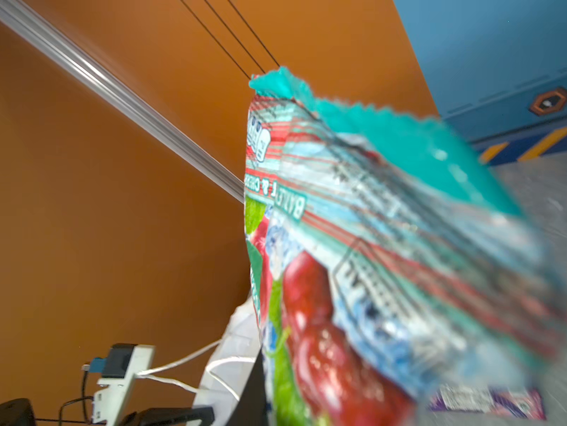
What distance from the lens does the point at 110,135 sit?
63.1 centimetres

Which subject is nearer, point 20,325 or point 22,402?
point 22,402

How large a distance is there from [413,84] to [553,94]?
0.19 meters

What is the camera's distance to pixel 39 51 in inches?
22.09

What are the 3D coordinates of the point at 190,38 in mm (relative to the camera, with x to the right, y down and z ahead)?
(-173, -309, 454)

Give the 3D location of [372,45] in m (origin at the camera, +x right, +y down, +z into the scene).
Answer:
(0.139, -0.243, 0.356)

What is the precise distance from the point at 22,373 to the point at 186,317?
1.000 feet

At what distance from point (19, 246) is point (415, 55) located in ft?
2.63

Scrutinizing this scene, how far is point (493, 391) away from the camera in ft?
0.99

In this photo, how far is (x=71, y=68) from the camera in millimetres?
585

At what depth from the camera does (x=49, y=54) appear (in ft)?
1.86

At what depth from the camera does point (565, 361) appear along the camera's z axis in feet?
0.91

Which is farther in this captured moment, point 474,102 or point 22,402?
point 474,102

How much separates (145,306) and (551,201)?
86.8 centimetres

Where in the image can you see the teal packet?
(370, 240)

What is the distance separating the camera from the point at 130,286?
62.8 cm

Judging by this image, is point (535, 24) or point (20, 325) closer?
point (535, 24)

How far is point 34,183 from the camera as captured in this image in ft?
1.76
